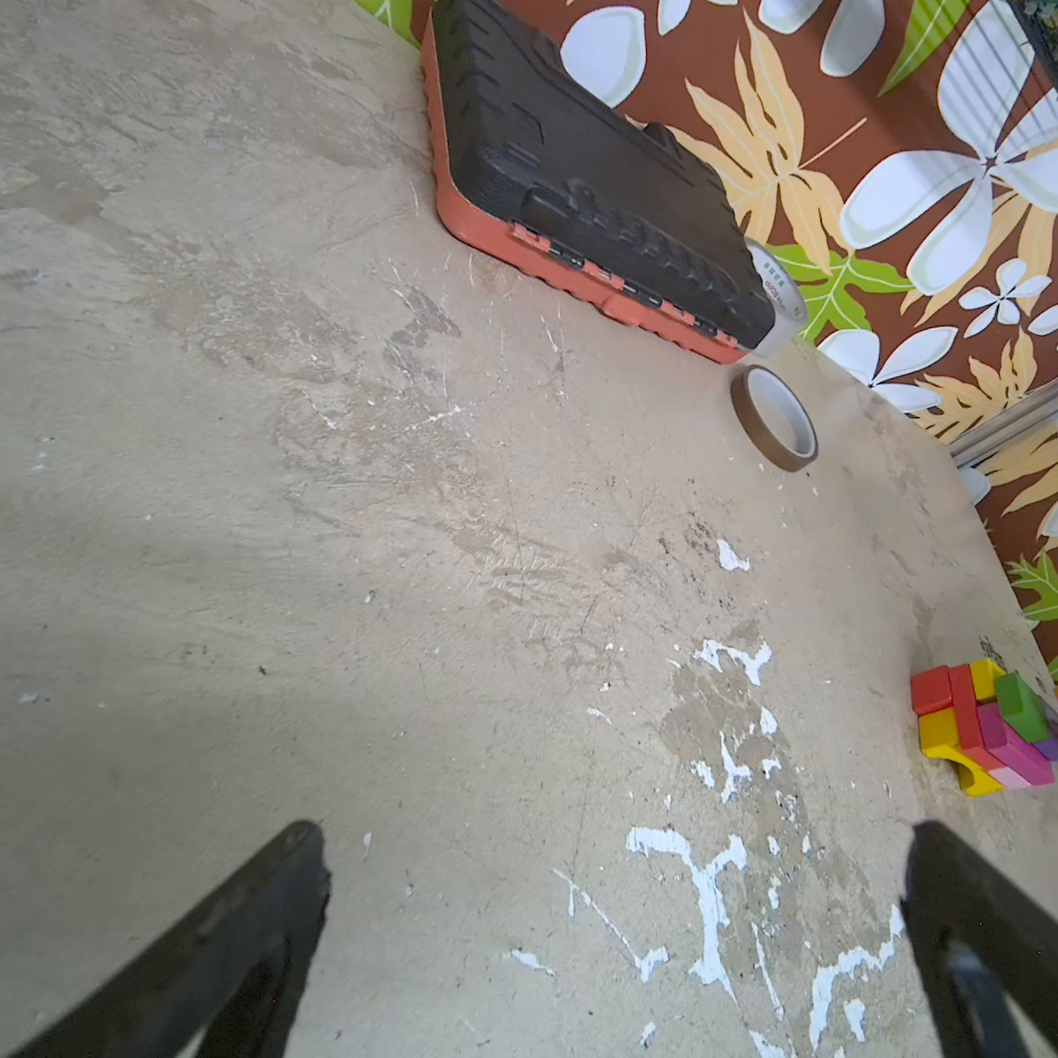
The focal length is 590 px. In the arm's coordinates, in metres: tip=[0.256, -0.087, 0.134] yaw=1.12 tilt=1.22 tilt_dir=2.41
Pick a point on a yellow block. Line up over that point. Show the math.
Yellow block: pixel (940, 740)
Spot straight below the gripper: (345, 934)
Gap right in the picture ≈ 0.375 m
Gap up in the picture ≈ 0.124 m
Picture right, in the arm's axes = (cos(yaw), sin(yaw)) = (cos(1.12), sin(1.12)) = (0.436, 0.900)
Picture up, in the arm's axes = (-sin(yaw), cos(yaw)) = (-0.900, 0.436)
Move = gap right × picture right + gap up × picture up = 0.375 × (0.436, 0.900) + 0.124 × (-0.900, 0.436) = (0.052, 0.392) m
Target = tip + move = (0.256, -0.087) + (0.052, 0.392) = (0.308, 0.305) m
Length of the move = √(0.052² + 0.392²) = 0.395 m
Lined up before moving (within 0.02 m)? 0.395 ≥ 0.02, so no
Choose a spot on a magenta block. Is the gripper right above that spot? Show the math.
Magenta block: pixel (1004, 743)
Spot straight below the gripper: (345, 934)
Gap right in the picture ≈ 0.372 m
Gap up in the picture ≈ 0.110 m
Picture right, in the arm's axes = (cos(yaw), sin(yaw)) = (cos(1.12), sin(1.12)) = (0.436, 0.900)
Picture up, in the arm's axes = (-sin(yaw), cos(yaw)) = (-0.900, 0.436)
Move = gap right × picture right + gap up × picture up = 0.372 × (0.436, 0.900) + 0.110 × (-0.900, 0.436) = (0.063, 0.383) m
Target = tip + move = (0.256, -0.087) + (0.063, 0.383) = (0.319, 0.296) m
Length of the move = √(0.063² + 0.383²) = 0.388 m
Lined up (within 0.02 m)? 0.388 ≥ 0.02, so no
